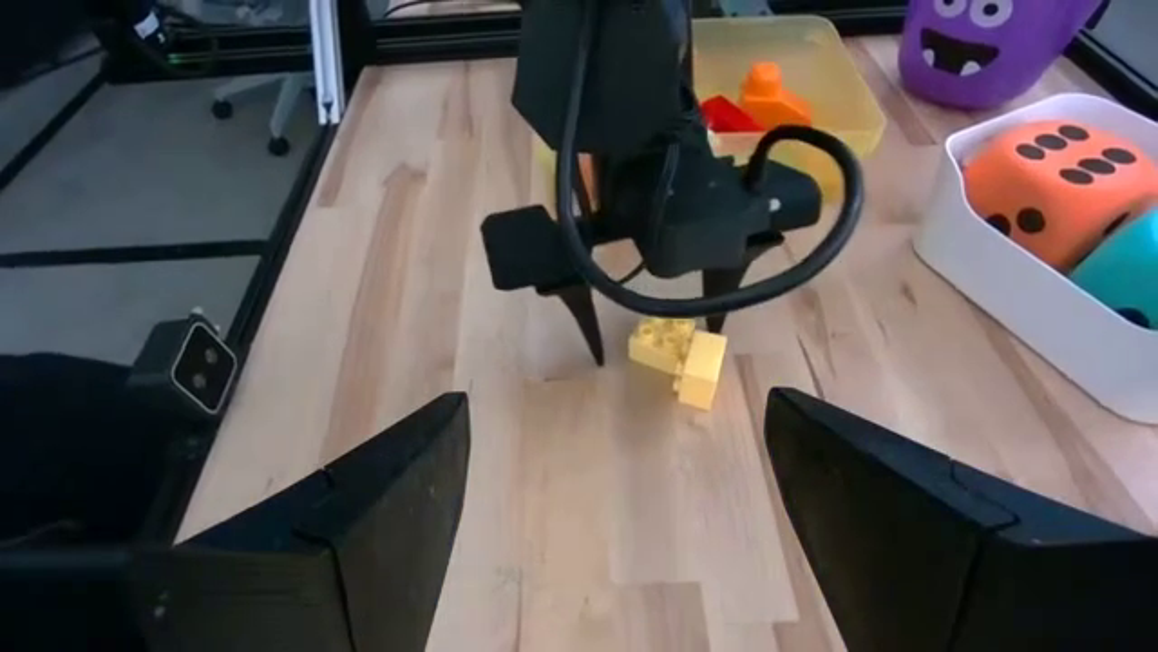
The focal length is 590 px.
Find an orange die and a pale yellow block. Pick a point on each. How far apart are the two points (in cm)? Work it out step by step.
Orange die: pixel (1059, 178), depth ~ 33.9 cm
Pale yellow block: pixel (661, 337), depth ~ 35.8 cm
Difference across the image ~ 24.8 cm
Depth difference = 35.8 - 33.9 = 1.9 cm
Distance = sqrt(difference across the image**2 + depth difference**2) = sqrt(24.8**2 + 1.9**2) = 24.9 cm
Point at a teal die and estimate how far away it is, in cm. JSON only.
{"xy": [1115, 274], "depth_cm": 31.8}
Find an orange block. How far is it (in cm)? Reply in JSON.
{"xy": [773, 105], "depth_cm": 47.1}
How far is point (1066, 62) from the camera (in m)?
0.578
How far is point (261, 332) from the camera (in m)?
0.401
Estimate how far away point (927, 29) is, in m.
0.497
